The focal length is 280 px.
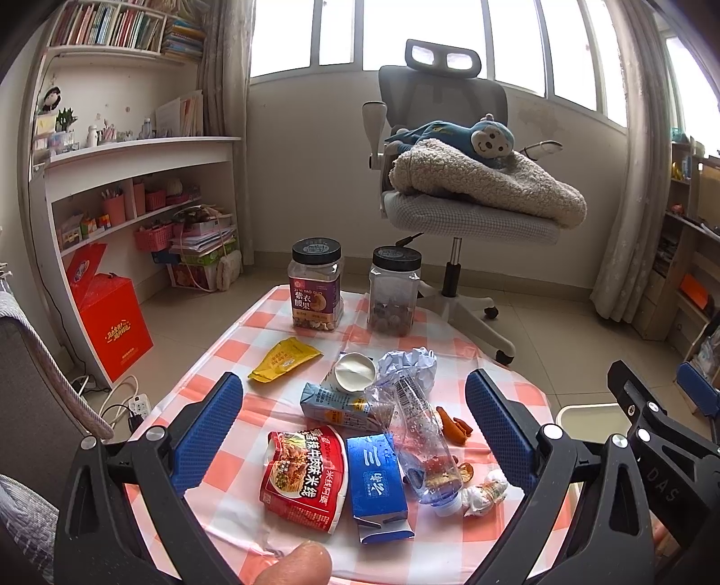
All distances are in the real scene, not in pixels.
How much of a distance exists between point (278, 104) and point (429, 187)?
108.9 cm

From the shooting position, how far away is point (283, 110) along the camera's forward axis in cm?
114.3

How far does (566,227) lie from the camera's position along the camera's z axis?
58.8 cm

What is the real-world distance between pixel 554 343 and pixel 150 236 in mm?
1873

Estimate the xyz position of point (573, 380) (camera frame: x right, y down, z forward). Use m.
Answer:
(0.784, 0.295, 0.730)

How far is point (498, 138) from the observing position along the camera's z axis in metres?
0.52

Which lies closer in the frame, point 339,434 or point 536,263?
point 339,434

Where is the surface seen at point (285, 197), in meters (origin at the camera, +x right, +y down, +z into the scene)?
(-0.363, -0.524, 1.355)

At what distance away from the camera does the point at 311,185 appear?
1.31 meters

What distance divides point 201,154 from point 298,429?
3.845ft

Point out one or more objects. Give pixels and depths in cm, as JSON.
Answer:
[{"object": "yellow wrapper", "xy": [284, 360], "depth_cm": 46.1}, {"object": "paper cup", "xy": [353, 371], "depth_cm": 35.1}, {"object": "wadded tissue", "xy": [484, 491], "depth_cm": 23.0}, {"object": "red snack bag", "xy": [306, 477], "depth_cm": 24.0}, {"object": "checked tablecloth", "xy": [216, 360], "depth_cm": 45.9}, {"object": "grey office chair", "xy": [450, 212], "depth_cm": 53.9}]

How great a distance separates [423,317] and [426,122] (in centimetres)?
73.0

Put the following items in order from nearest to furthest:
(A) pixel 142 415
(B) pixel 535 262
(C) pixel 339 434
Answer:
(C) pixel 339 434
(A) pixel 142 415
(B) pixel 535 262

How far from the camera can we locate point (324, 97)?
1.09 m

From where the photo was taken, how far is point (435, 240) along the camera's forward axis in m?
1.33

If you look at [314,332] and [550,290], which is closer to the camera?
[314,332]

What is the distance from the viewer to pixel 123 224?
2.707ft

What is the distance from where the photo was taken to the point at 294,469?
0.24 m
